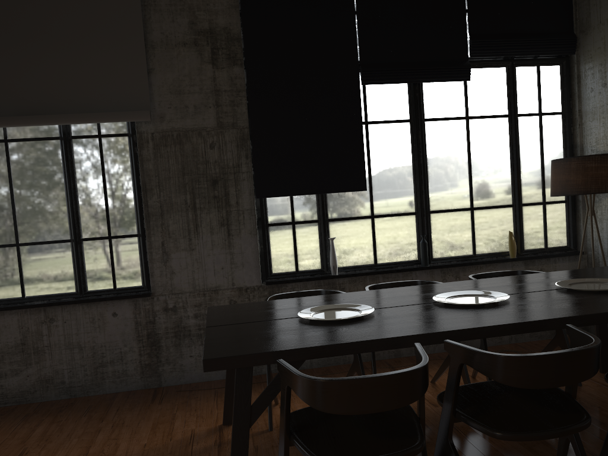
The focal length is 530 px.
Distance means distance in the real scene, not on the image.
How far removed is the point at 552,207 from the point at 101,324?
17.2 feet

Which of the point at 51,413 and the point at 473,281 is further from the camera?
the point at 51,413

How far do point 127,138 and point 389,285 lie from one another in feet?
9.96

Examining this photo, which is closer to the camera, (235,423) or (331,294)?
(235,423)

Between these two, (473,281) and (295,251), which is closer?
(473,281)

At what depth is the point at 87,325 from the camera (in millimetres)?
5345

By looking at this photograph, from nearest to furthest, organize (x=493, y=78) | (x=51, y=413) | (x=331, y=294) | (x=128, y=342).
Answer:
(x=331, y=294)
(x=51, y=413)
(x=128, y=342)
(x=493, y=78)

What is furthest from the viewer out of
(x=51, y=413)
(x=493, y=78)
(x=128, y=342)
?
(x=493, y=78)

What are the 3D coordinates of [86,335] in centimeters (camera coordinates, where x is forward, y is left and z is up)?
(535, 221, -92)

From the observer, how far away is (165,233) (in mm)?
5419

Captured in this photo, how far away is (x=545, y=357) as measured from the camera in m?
2.44

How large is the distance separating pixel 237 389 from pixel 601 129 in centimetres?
512

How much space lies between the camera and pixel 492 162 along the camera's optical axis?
19.9ft

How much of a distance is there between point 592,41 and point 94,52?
531 centimetres

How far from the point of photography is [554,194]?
548 cm

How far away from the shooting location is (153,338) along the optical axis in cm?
546

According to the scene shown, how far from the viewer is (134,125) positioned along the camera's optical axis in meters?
5.37

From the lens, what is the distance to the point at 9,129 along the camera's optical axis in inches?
205

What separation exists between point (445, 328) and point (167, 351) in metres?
3.38

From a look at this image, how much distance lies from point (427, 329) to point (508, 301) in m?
0.93

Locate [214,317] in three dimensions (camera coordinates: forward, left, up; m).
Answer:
(3.85, 0.65, -0.53)

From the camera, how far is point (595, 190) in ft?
16.9

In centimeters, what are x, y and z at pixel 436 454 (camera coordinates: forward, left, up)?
(298, -75, -119)
